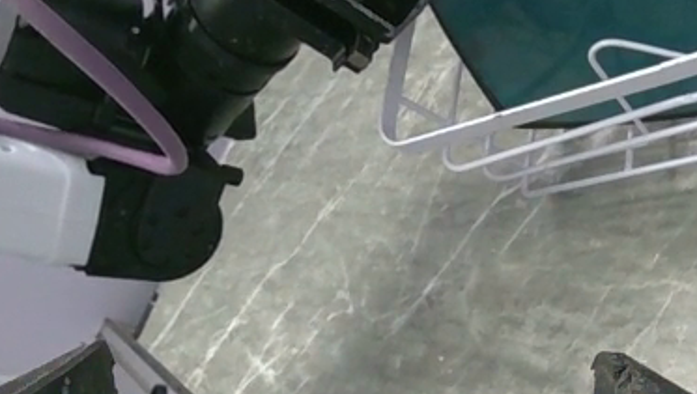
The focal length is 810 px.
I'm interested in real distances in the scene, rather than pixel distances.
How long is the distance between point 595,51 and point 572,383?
6.26 inches

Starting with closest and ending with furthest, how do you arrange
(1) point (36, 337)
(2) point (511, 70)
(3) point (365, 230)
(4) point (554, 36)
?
(4) point (554, 36) < (2) point (511, 70) < (3) point (365, 230) < (1) point (36, 337)

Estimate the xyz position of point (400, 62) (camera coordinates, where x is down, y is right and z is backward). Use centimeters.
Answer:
(-7.8, 3.1, -48.7)

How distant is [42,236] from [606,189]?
280 millimetres

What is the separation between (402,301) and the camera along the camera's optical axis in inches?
19.65

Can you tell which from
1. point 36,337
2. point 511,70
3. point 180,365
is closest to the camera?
point 511,70

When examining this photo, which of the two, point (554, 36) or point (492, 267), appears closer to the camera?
point (554, 36)

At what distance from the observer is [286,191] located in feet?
2.136

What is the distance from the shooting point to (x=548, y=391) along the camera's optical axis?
39.5 centimetres

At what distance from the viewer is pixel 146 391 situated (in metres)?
0.681

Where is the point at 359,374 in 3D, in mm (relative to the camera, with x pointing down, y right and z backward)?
(112, 7, -501)

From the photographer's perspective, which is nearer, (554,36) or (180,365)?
(554,36)

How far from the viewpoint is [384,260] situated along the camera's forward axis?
529 millimetres

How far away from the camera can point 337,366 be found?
52.1cm

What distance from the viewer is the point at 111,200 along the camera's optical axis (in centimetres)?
38.4

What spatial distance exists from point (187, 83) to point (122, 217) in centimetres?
7.1

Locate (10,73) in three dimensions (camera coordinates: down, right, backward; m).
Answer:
(-0.052, -0.145, -0.359)

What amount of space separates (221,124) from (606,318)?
8.30 inches

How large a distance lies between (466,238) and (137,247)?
0.635ft

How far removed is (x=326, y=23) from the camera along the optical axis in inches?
13.58

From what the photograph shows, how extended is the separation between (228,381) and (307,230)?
12.8cm

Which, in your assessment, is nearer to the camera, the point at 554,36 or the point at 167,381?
the point at 554,36

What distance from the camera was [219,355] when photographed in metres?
0.626
